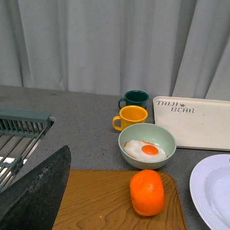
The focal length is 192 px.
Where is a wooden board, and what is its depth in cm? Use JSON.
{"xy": [98, 201], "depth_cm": 35.2}
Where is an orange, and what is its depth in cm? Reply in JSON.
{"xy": [147, 192], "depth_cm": 30.7}
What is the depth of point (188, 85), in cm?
68.7
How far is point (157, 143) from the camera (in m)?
0.487
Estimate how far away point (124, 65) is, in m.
0.675
